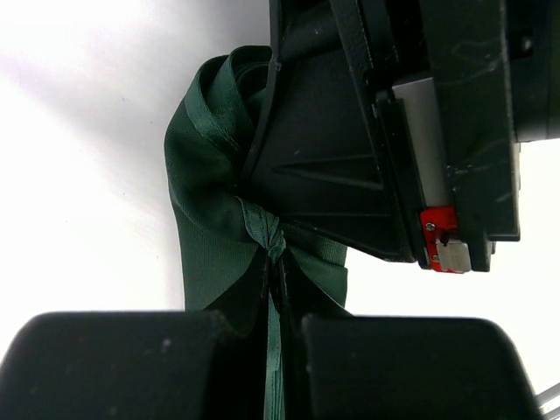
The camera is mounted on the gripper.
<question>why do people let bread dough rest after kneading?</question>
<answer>resting relaxes the gluten and gives the yeast time to make the dough rise.</answer>
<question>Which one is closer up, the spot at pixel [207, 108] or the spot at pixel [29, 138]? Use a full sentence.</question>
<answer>When the spot at pixel [207, 108] and the spot at pixel [29, 138] are compared by distance to the camera, the closer is the spot at pixel [207, 108].</answer>
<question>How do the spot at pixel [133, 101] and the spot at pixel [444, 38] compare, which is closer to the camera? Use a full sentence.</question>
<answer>In the depth comparison of the spot at pixel [133, 101] and the spot at pixel [444, 38], the closer one is the spot at pixel [444, 38].</answer>
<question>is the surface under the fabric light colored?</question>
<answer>yes, the surface is white or very pale.</answer>
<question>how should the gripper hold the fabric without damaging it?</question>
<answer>pinch it gently but firmly and lift slowly so it doesn't snag or stretch.</answer>
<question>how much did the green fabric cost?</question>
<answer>can't tell from the photo</answer>
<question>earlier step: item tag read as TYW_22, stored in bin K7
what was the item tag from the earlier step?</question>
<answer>TYW_22</answer>
